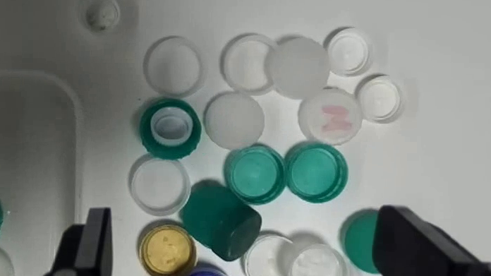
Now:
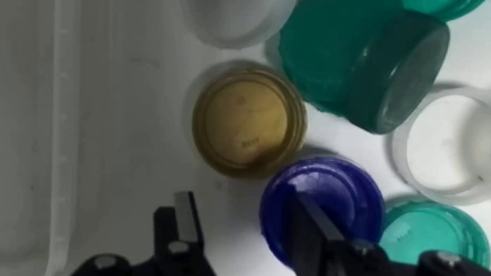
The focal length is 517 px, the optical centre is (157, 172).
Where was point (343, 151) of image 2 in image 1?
[219, 264]
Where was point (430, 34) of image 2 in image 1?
[247, 220]
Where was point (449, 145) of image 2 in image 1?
[271, 261]
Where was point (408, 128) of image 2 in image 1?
[249, 254]
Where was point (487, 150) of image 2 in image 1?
[289, 265]
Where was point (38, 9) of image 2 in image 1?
[57, 192]
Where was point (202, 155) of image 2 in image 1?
[145, 268]
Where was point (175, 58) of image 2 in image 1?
[130, 217]
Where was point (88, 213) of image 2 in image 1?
out of view
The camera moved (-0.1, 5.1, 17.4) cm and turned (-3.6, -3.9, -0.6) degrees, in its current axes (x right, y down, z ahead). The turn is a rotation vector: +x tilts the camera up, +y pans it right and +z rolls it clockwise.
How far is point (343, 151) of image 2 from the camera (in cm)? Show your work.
Match in image 1: (219, 264)
Lens distortion: small
Corrected for the turn = (219, 264) rotated by (3.6, 3.9, 0.6) degrees = (254, 232)
Parallax in x = 254 − 343 = -89 px
Pixels from centre = 254 − 157 = 97 px
Depth = (focal length × move right − pixels from centre × move ahead) ÷ parallax = (517 × (-0.1) − 97 × 17.4) ÷ (-89) = (-51.7 − 1687.8) ÷ (-89) = -1739.5 ÷ (-89) = 19.5 cm
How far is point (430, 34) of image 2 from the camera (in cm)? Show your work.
Match in image 1: (247, 220)
Lens distortion: small
Corrected for the turn = (247, 220) rotated by (3.6, 3.9, 0.6) degrees = (283, 189)
Parallax in y = 189 − 34 = 155 px
Pixels from centre = 189 − 172 = 17 px
Depth = (focal length × move down − pixels from centre × move ahead) ÷ parallax = (517 × 5.1 − 17 × 17.4) ÷ 155 = (2636.7 − 295.8) ÷ 155 = 2340.9 ÷ 155 = 15.1 cm
